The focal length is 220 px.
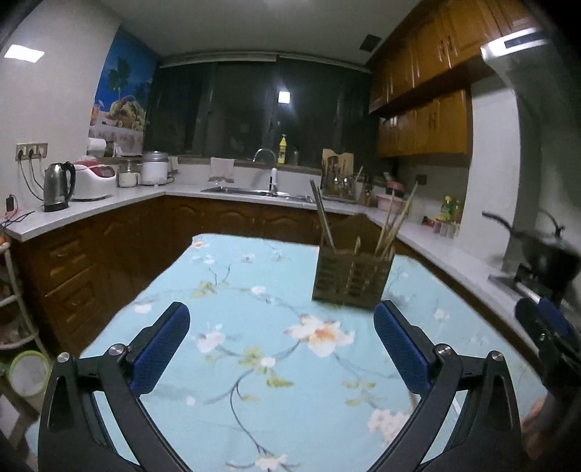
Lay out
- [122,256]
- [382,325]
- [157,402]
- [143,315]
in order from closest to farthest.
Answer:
[382,325] < [157,402] < [143,315] < [122,256]

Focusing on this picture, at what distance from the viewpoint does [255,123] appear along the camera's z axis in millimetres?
1947

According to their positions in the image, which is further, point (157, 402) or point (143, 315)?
point (143, 315)

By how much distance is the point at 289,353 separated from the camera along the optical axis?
0.295m

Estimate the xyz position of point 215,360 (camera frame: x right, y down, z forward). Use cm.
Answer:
(-8.6, 16.3, 26.0)

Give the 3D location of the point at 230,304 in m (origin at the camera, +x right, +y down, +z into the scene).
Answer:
(-0.091, 0.122, 0.394)

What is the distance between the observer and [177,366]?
233mm

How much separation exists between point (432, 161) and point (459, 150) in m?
0.493

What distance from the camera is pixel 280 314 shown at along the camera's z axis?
1.259 ft

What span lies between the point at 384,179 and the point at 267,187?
113.1 centimetres

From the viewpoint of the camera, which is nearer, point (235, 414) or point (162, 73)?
point (235, 414)

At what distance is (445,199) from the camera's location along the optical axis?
116.0 cm

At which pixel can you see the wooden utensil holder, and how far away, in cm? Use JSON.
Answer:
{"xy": [351, 276], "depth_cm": 41.4}

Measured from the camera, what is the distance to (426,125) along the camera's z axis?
1.052 meters

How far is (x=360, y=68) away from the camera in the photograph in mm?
1699

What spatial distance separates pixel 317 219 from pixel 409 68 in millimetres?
1277

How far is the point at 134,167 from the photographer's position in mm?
1483

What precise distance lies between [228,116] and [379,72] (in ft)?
4.955
